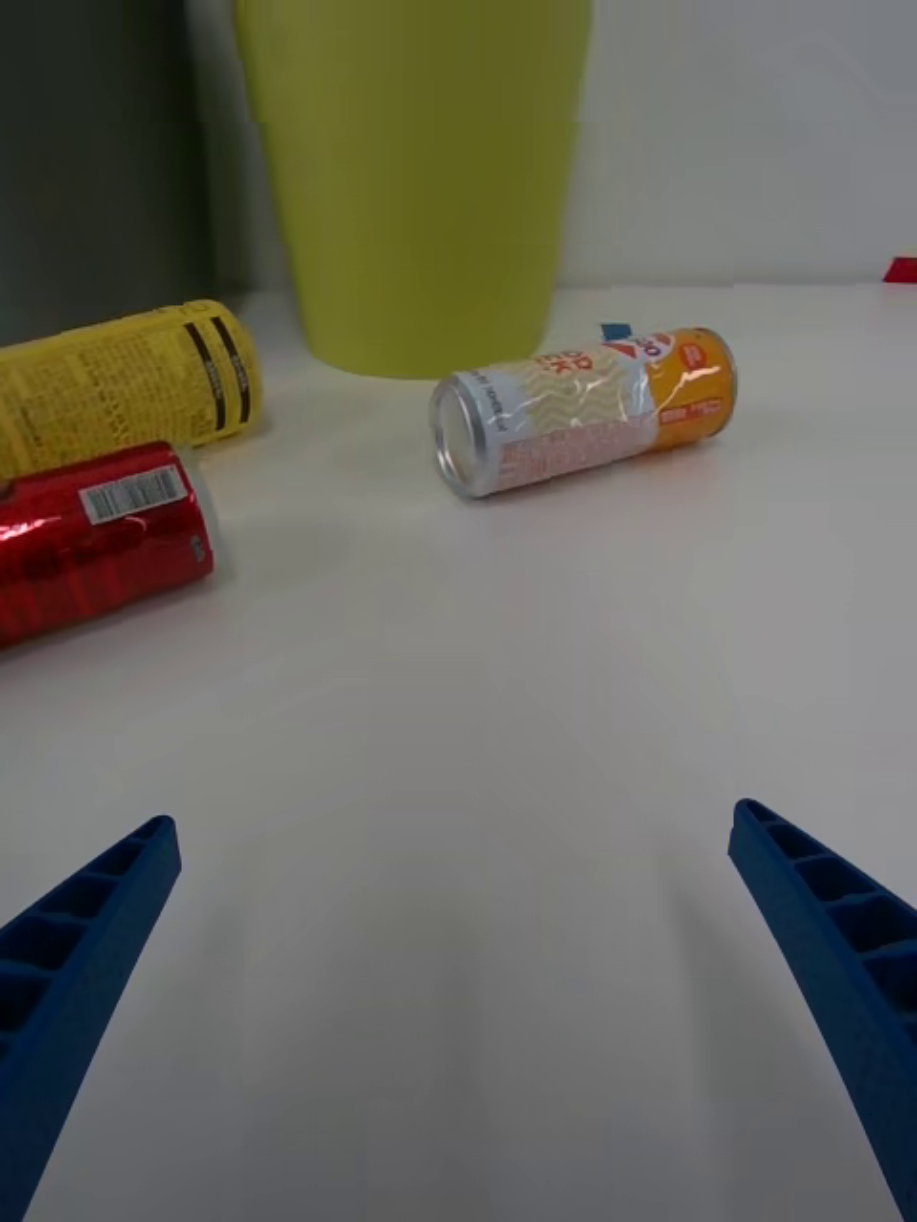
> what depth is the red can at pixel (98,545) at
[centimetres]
25 centimetres
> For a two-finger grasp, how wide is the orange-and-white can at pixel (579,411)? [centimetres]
5 centimetres
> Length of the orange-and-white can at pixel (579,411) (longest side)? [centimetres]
14 centimetres
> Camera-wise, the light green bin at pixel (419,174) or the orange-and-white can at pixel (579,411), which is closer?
The orange-and-white can
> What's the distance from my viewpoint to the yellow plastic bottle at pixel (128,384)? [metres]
0.32 metres
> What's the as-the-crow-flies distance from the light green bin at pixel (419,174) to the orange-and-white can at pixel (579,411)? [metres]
0.15 metres
